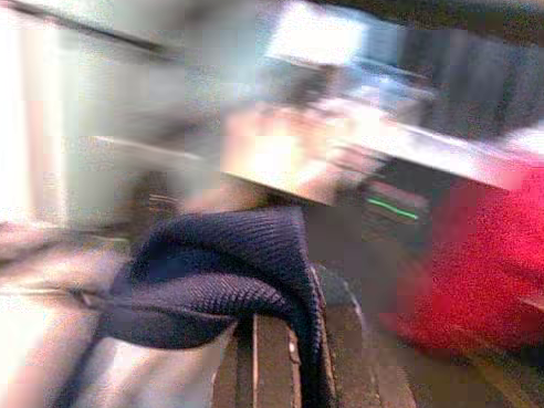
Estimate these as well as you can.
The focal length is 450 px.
Please report the distance between the lens and the spot at pixel (x=273, y=322).
a: 5.3 centimetres
b: 3.6 centimetres
c: 7.8 centimetres
d: 11.4 centimetres
-> c: 7.8 centimetres
What's the distance to the knit fabric seen at (x=223, y=281) from the camera position?
a: 8.2 centimetres
b: 3.1 centimetres
c: 5.0 centimetres
-> a: 8.2 centimetres
camera to the spot at pixel (x=230, y=348) distance pls
a: 14.0 centimetres
b: 7.4 centimetres
-> b: 7.4 centimetres
What's the depth of the spot at pixel (x=340, y=368) in this frame?
a: 6.9 centimetres
b: 14.2 centimetres
c: 29.0 centimetres
d: 3.4 centimetres
-> a: 6.9 centimetres
Estimate the true distance between the spot at pixel (x=340, y=368) and the spot at pixel (x=230, y=348).
-> 1.8 centimetres
Guess how far the spot at pixel (x=322, y=328) is from the lens.
a: 7.7 centimetres
b: 15.3 centimetres
-> a: 7.7 centimetres
